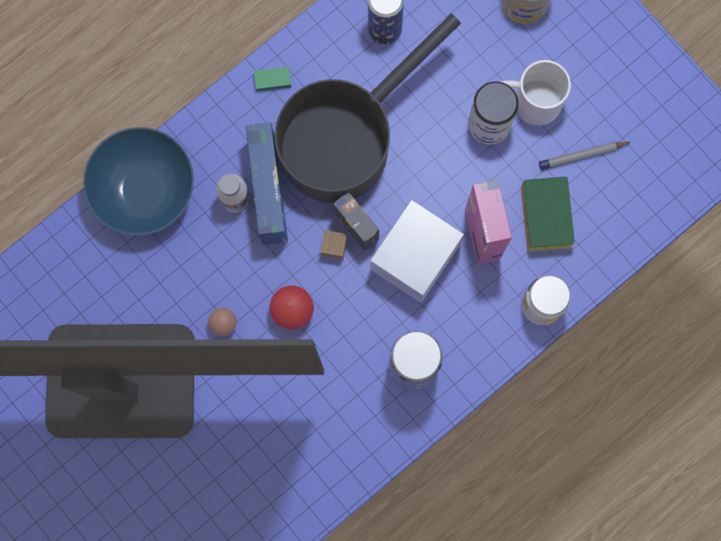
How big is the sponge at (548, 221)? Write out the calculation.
True size ≈ 10.9 cm
Edges: (544, 178), (551, 250)
Size in the image = √((551 - 544)² + (250 - 178)²) = 72 px
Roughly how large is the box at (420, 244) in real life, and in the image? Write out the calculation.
True size ≈ 11.9 cm
Edges: (393, 285), (438, 218)
Size in the image = √((438 - 393)² + (285 - 218)²) = 81 px
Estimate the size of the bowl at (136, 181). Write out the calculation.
True size ≈ 16.5 cm
Edges: (89, 206), (187, 156)
Size in the image = √((187 - 89)² + (206 - 156)²) = 110 px
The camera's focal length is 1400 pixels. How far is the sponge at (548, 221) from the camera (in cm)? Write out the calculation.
Depth = focal length · true size / size in the image = 1400 · 10.9 / 72 = 211.9 cm
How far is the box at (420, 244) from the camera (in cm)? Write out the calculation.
Depth = focal length · true size / size in the image = 1400 · 11.9 / 81 = 205.7 cm
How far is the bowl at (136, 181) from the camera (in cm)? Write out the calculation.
Depth = focal length · true size / size in the image = 1400 · 16.5 / 110 = 210.0 cm
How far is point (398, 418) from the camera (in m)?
2.08
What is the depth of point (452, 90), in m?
2.16
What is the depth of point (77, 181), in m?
3.09
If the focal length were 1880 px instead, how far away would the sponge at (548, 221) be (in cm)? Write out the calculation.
Depth = focal length · true size / size in the image = 1880 · 10.9 / 72 = 284.6 cm
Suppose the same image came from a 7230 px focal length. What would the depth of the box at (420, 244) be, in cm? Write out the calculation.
Depth = focal length · true size / size in the image = 7230 · 11.9 / 81 = 1062.2 cm
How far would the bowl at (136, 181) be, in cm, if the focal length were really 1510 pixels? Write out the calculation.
Depth = focal length · true size / size in the image = 1510 · 16.5 / 110 = 226.5 cm
